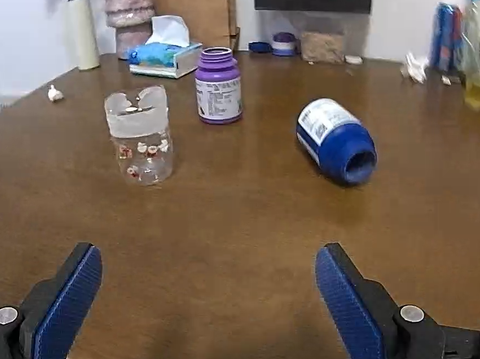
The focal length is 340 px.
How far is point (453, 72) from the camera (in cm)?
62.5
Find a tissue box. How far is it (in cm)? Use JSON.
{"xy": [188, 56], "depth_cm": 66.7}
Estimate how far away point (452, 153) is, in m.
0.358
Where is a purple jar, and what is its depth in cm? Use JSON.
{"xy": [218, 78], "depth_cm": 43.2}
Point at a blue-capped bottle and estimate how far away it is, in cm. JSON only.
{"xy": [340, 145], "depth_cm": 30.9}
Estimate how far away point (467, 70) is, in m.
0.480
